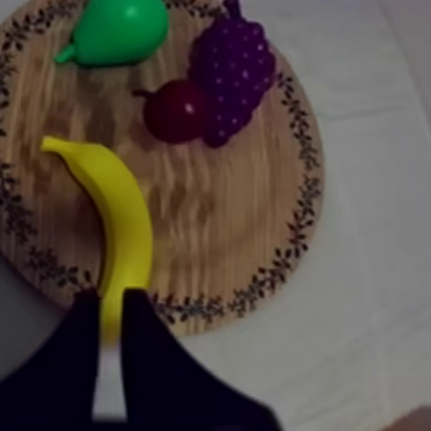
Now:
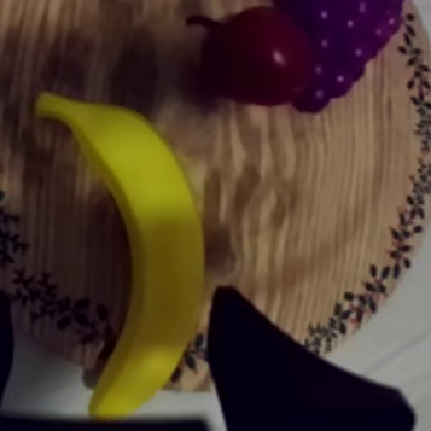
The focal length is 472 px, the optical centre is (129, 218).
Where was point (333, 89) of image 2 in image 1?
[230, 129]
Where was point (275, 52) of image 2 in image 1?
[187, 106]
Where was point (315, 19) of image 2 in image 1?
[213, 84]
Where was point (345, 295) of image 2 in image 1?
[259, 269]
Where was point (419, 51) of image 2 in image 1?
[297, 101]
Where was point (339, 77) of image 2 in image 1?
[234, 120]
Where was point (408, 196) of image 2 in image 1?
[299, 200]
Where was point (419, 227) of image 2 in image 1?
[310, 221]
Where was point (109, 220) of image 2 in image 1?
[88, 217]
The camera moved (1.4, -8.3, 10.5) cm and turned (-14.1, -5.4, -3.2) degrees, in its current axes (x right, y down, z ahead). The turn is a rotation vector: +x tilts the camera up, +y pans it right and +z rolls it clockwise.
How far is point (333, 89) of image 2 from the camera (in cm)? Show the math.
Match in image 1: (230, 129)
Lens distortion: too large to triangulate
Estimated depth: about 21.2 cm
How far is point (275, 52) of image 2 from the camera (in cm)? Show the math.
Match in image 1: (187, 106)
Lens distortion: too large to triangulate
Estimated depth: about 18.7 cm
